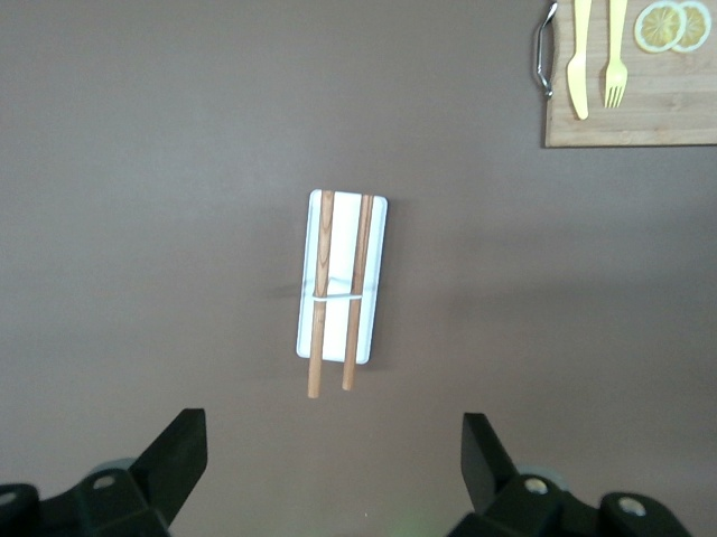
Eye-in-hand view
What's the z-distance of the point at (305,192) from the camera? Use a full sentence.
From where the picture was taken, the point at (305,192) is about 0.596 meters away.
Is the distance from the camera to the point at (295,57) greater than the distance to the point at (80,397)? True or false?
False.
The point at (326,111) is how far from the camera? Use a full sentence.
In camera coordinates, the point at (326,111) has a depth of 0.577 meters.
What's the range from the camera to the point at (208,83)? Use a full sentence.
Along the camera's viewing axis, the point at (208,83) is 0.574 meters out.
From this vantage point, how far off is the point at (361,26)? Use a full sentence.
Along the camera's viewing axis, the point at (361,26) is 0.559 meters out.
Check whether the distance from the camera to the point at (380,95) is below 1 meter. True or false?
True.
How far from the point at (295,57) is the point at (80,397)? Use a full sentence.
Measured point to point, the point at (80,397) and the point at (295,57) are 0.588 meters apart.
